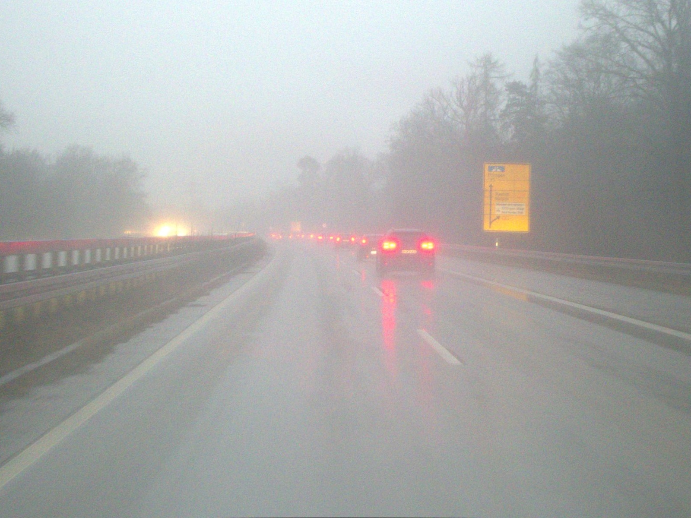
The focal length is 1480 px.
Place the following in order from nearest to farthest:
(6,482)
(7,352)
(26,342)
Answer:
1. (6,482)
2. (7,352)
3. (26,342)

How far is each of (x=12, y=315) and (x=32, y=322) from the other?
1.23 meters

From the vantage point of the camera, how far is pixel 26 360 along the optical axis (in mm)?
15636

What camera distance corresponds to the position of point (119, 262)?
29.0 meters

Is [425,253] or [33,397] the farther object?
[425,253]

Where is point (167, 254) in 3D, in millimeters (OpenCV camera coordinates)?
(-4587, -119, 38197)

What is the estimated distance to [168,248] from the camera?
38.2 m

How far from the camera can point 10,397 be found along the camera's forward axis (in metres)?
13.5

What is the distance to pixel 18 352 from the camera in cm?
1633

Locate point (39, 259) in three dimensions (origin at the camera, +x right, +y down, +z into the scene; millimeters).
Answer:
(-4310, 10, 20826)

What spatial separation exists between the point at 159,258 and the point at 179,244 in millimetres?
4934

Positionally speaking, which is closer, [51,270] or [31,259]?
[31,259]

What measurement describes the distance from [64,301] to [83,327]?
359 cm

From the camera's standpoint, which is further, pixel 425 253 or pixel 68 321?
pixel 425 253

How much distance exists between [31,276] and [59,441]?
10405mm

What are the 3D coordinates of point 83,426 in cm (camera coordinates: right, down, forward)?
(-203, 129, 1147)

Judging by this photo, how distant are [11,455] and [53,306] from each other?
12.6 meters

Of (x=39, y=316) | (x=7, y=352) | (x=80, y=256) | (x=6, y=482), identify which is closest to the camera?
(x=6, y=482)

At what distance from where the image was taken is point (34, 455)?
9.70 m

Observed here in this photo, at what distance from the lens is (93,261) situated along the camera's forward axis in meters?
26.0

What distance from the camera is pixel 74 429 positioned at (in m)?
11.3

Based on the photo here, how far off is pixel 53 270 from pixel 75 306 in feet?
6.31

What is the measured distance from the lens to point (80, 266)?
2459 cm
